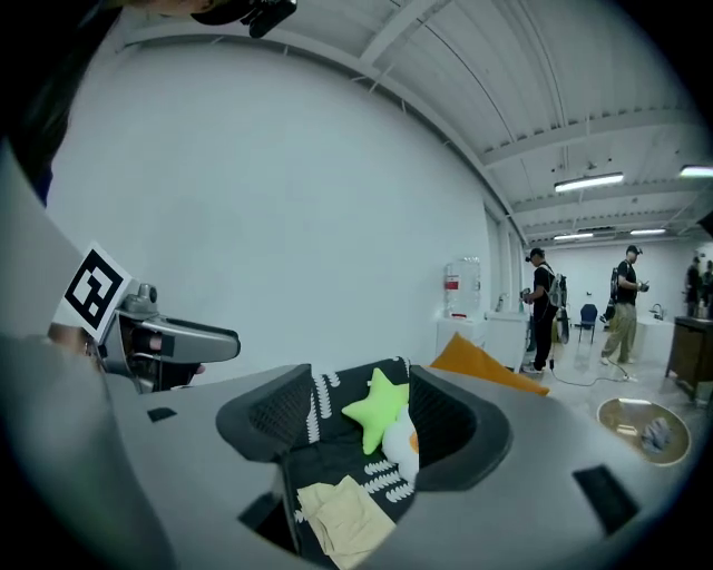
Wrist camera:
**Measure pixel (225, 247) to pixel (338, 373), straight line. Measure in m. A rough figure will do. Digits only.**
0.72

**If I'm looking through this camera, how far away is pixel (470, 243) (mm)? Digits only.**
1609

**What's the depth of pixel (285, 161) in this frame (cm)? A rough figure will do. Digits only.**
64

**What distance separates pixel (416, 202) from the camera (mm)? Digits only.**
1113

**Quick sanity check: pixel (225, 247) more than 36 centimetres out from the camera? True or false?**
True

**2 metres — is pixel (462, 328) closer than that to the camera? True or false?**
True

